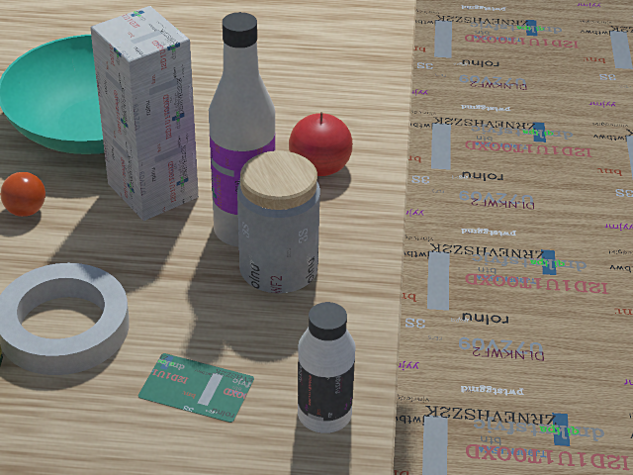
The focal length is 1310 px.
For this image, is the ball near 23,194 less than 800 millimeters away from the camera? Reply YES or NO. NO
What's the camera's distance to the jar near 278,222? 1130 millimeters
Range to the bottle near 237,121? 1147 millimeters
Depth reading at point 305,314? 1176 millimeters
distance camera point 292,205 1124 millimeters
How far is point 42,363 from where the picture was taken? 1106 millimeters
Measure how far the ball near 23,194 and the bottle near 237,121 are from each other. 237 millimeters
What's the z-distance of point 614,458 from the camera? 2000 millimeters
